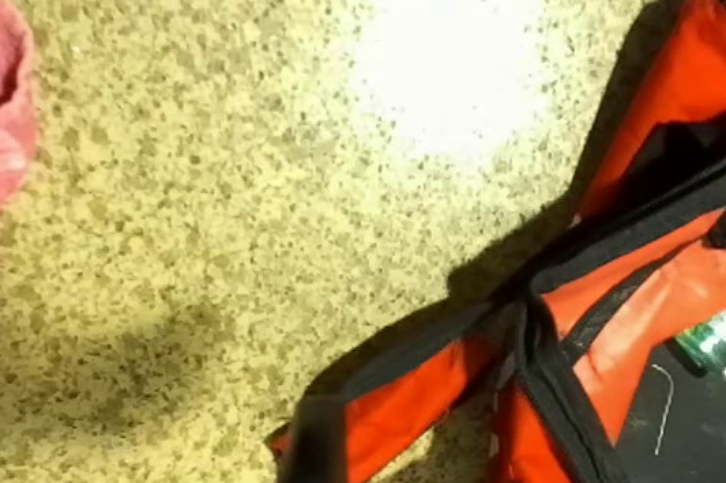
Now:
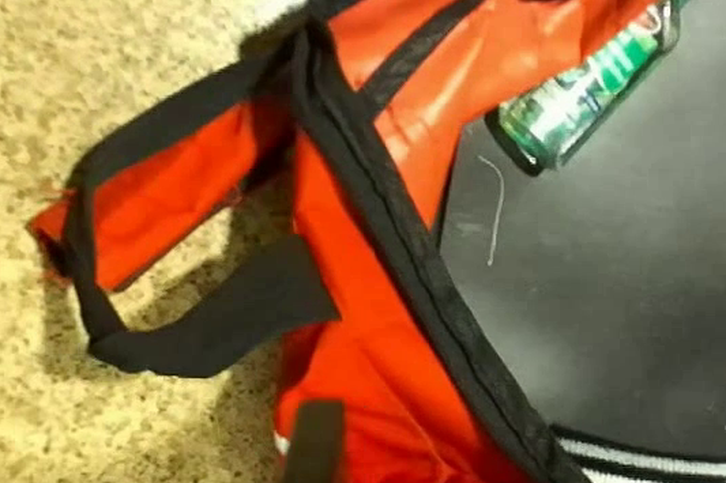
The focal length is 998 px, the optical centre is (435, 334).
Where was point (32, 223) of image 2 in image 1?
[269, 439]
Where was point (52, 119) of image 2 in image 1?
[289, 350]
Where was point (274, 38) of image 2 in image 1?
[482, 278]
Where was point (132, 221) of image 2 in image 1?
[360, 444]
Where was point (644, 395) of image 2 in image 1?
out of view
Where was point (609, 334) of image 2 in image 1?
out of view
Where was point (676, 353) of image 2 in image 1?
out of view
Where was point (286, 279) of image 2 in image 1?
out of view
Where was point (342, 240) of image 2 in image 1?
out of view
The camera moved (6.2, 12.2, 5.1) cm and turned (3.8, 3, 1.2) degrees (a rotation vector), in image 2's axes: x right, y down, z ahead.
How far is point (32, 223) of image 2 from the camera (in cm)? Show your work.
Match in image 1: (269, 439)
Lens distortion: small
Corrected for the turn = (269, 439) rotated by (-3.8, -3, -1.2) degrees = (216, 512)
Shift in y = 512 - 223 = 289 px
Pixels from centre = 512 - 334 = 178 px
Depth = (focal length × move down - pixels from centre × move ahead) / shift = (998 × 12.2 - 178 × 5.1) / 289 = (12175.6 - 907.8) / 289 = 11267.8 / 289 = 39.0 cm
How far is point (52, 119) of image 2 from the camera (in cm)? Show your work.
Match in image 1: (289, 350)
Lens distortion: small
Corrected for the turn = (289, 350) rotated by (-3.8, -3, -1.2) degrees = (236, 420)
Shift in y = 420 - 119 = 301 px
Pixels from centre = 420 - 334 = 86 px
Depth = (focal length × move down - pixels from centre × move ahead) / shift = (998 × 12.2 - 86 × 5.1) / 301 = (12175.6 - 438.6) / 301 = 11737 / 301 = 39.0 cm
